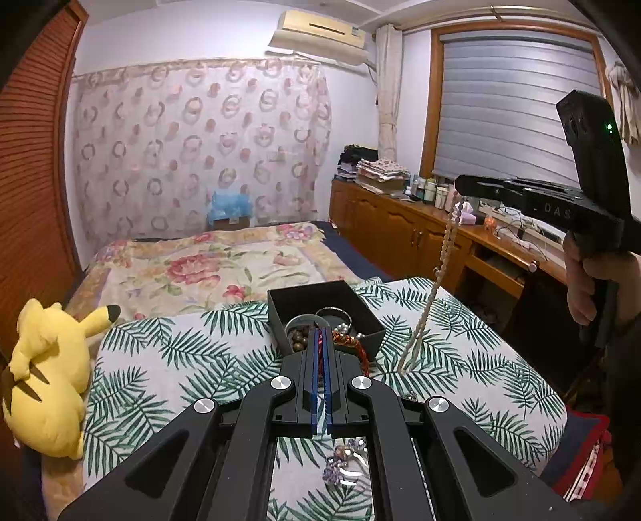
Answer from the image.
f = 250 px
Farther one, pixel (336, 121) or pixel (292, 92)?
Pixel (336, 121)

Tell me the distance between the camera and pixel (303, 159).
2.04 meters

Give me the difference in range between pixel (206, 200) and pixel (326, 461), the first being farther.
1.66 meters

How far is pixel (423, 104) from me, looking through this camera?
1.60 meters

Checking: how far is pixel (356, 190) from my camera right now?
2.01 meters

